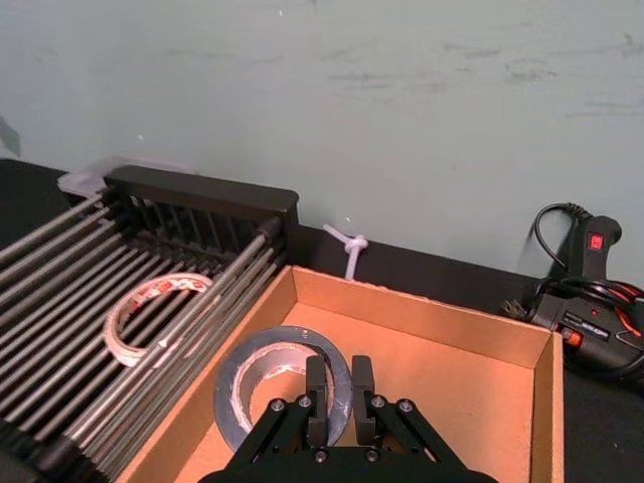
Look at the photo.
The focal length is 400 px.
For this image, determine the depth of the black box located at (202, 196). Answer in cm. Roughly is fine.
34 centimetres
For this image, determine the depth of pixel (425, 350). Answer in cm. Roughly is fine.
29 centimetres
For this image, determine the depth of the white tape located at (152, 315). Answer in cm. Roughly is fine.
34 centimetres
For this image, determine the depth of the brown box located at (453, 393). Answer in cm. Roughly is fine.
26 centimetres
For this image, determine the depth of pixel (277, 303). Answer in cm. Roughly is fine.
31 centimetres
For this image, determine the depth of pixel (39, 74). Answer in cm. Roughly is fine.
54 centimetres
